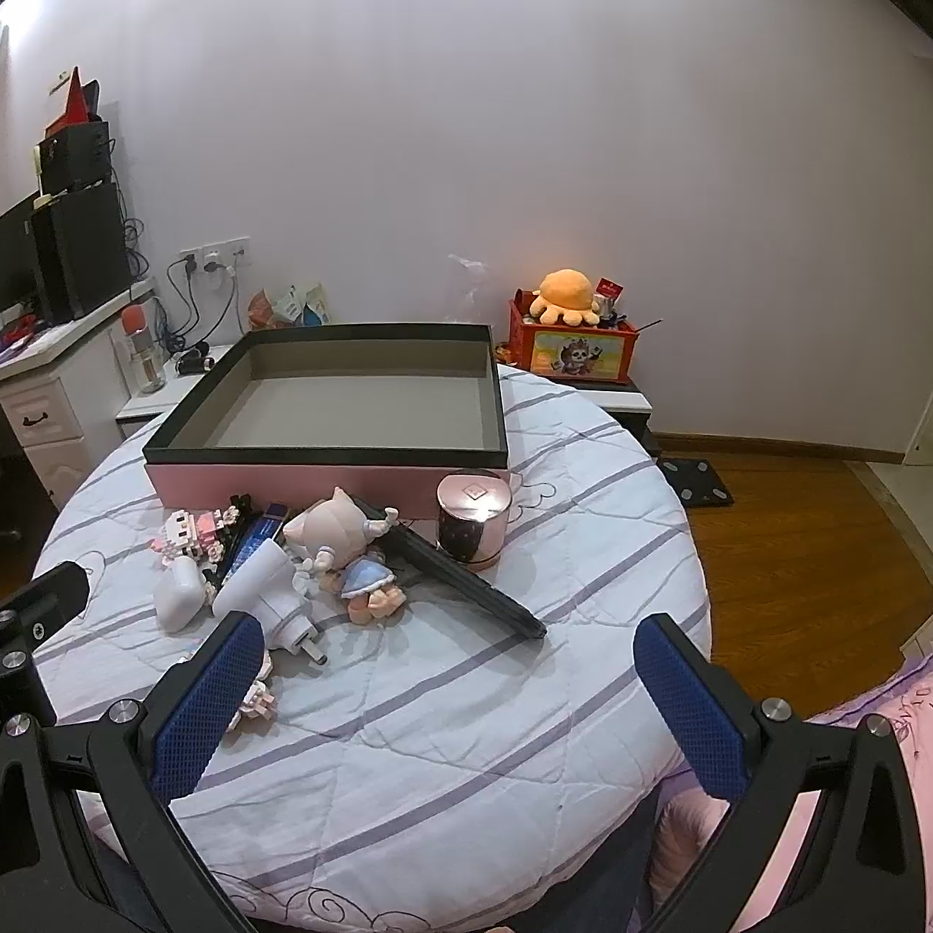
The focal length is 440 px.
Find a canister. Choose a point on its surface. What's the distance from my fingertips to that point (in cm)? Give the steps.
Where the fingertips would meet: at (449, 614), depth: about 12.9 cm
Canister: at (474, 519), depth: about 25.5 cm
Forward = object depth - fingertip depth = 25.5 - 12.9 = 12.6 cm
Right of the fingertips: about 1.6 cm
Down from the fingertips: about -2.1 cm
Distance = sqrt(forward^2 + right^2 + down^2) = sqrt(12.6^2 + 1.6^2 + (-2.1)^2) = 12.9 cm
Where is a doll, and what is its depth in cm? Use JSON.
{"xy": [351, 557], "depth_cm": 25.2}
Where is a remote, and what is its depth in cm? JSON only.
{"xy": [462, 578], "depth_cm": 24.1}
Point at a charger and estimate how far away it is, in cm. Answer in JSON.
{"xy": [272, 585], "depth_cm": 22.5}
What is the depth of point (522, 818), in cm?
16.6
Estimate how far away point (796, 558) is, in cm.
117.2
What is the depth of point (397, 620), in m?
0.255
